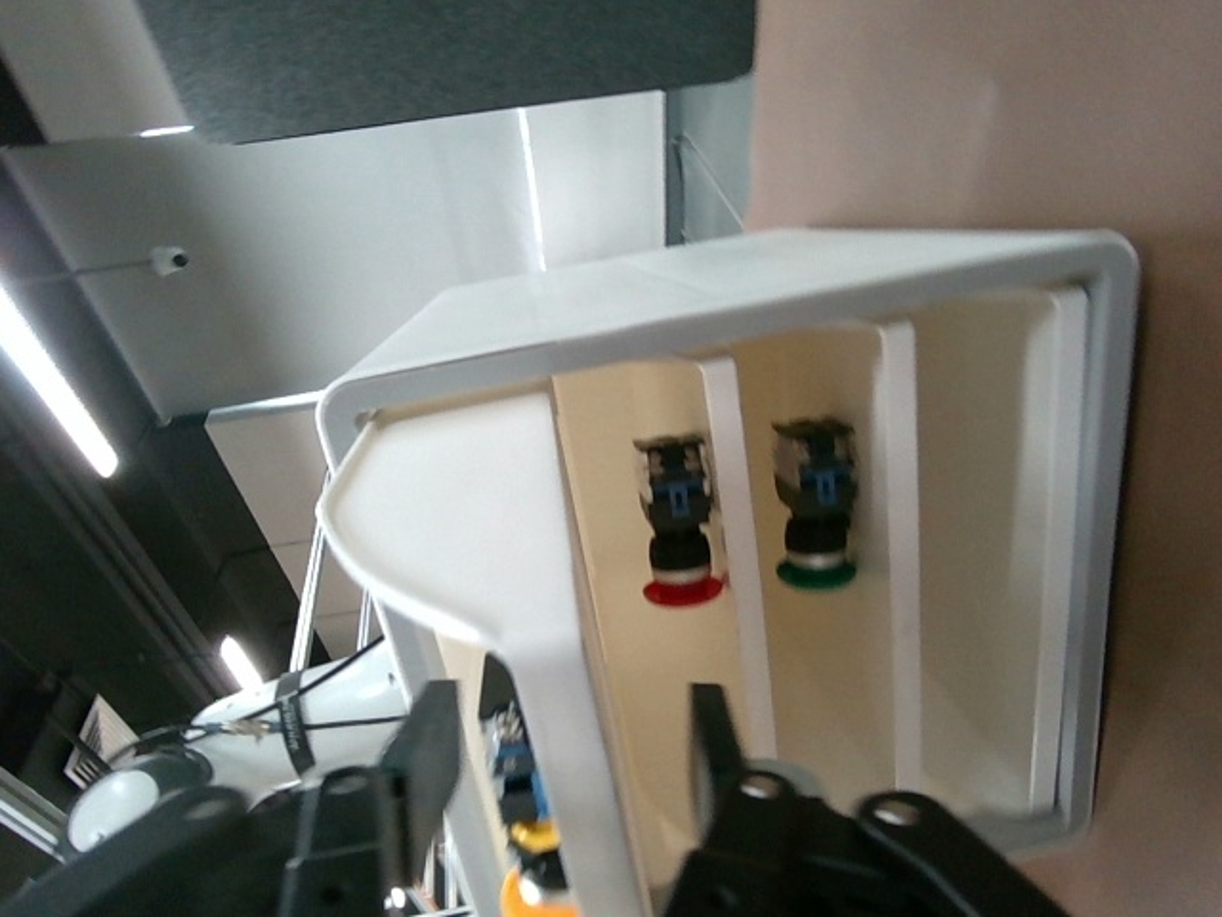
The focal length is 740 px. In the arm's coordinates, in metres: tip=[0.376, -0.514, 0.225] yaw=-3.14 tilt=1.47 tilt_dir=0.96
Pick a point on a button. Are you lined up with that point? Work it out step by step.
Button: pixel (520, 870)
Where the gripper would land if lowered vertically: (614, 737)
Offset right in the image ≈ 0.018 m, ignoring height (the point only appears left of the landing spot because of the viewpoint)
Offset up in the image ≈ -0.083 m
Image right, in the arm's axes = (cos(yaw), sin(yaw)) = (cos(-3.14), sin(-3.14)) = (-1.000, -0.002)
Image up, in the arm's axes = (-sin(yaw), cos(yaw)) = (0.002, -1.000)
Move = offset right × image right + offset up × image up = 0.018 × (-1.000, -0.002) + (-0.083) × (0.002, -1.000) = (-0.018, 0.083) m
Goal = tip + move = (0.376, -0.514) + (-0.018, 0.083) = (0.358, -0.431) m
Length of the move = √((-0.018)² + 0.083²) = 0.085 m
Lined up (within 0.02 m)? 0.085 ≥ 0.02, so no
